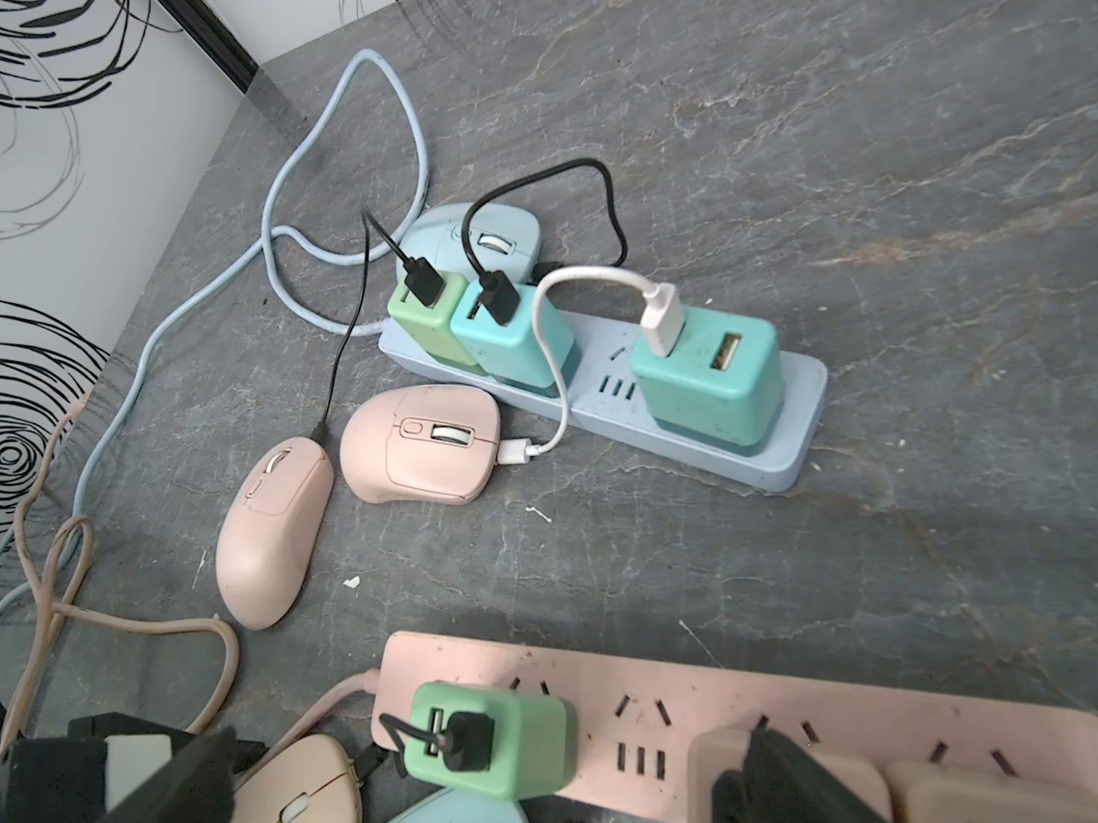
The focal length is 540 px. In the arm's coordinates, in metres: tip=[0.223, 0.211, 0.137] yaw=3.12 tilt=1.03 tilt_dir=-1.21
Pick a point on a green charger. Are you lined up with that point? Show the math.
Green charger: pixel (492, 742)
Where the gripper would land if lowered vertically: (658, 751)
Gap right in the picture ≈ -0.033 m
Gap up in the picture ≈ 0.002 m
Picture right, in the arm's axes = (cos(yaw), sin(yaw)) = (cos(3.12), sin(3.12)) = (-1.000, 0.022)
Picture up, in the arm's axes = (-sin(yaw), cos(yaw)) = (-0.022, -1.000)
Move = gap right × picture right + gap up × picture up = -0.033 × (-1.000, 0.022) + 0.002 × (-0.022, -1.000) = (0.033, -0.003) m
Goal = tip + move = (0.223, 0.211) + (0.033, -0.003) = (0.256, 0.208) m
Distance to move = √(0.033² + (-0.003)²) = 0.033 m
Lined up (within 0.02 m)? 0.033 ≥ 0.02, so no
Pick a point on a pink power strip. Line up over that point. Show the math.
Pink power strip: pixel (845, 724)
Where the gripper would land if lowered vertically: (658, 751)
Gap right in the picture ≈ 0.054 m
Gap up in the picture ≈ 0.008 m
Picture right, in the arm's axes = (cos(yaw), sin(yaw)) = (cos(3.12), sin(3.12)) = (-1.000, 0.022)
Picture up, in the arm's axes = (-sin(yaw), cos(yaw)) = (-0.022, -1.000)
Move = gap right × picture right + gap up × picture up = 0.054 × (-1.000, 0.022) + 0.008 × (-0.022, -1.000) = (-0.054, -0.007) m
Goal = tip + move = (0.223, 0.211) + (-0.054, -0.007) = (0.169, 0.204) m
Distance to move = √((-0.054)² + (-0.007)²) = 0.054 m
Already lined up (within 0.02 m)? 0.054 ≥ 0.02, so no
